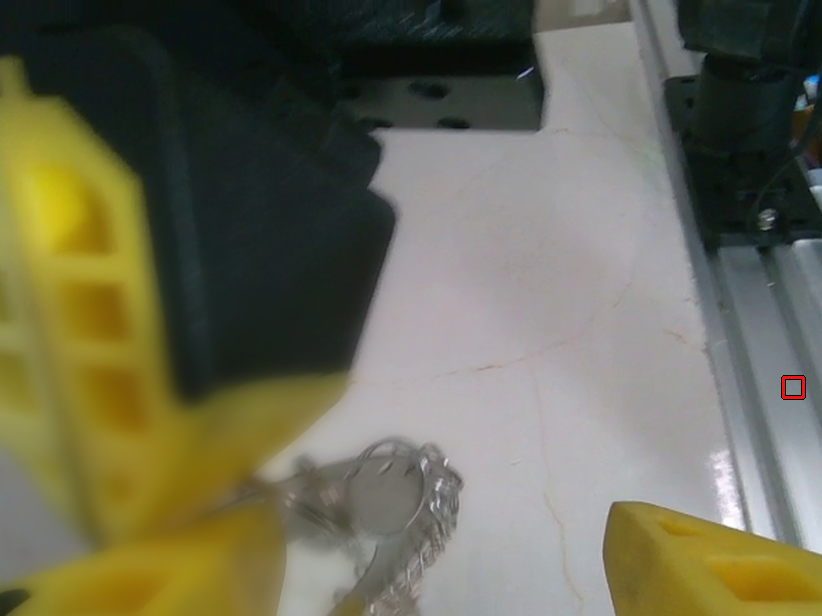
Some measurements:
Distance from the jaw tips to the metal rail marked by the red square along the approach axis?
Still 160 mm.
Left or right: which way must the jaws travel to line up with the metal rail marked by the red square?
The metal rail marked by the red square? right.
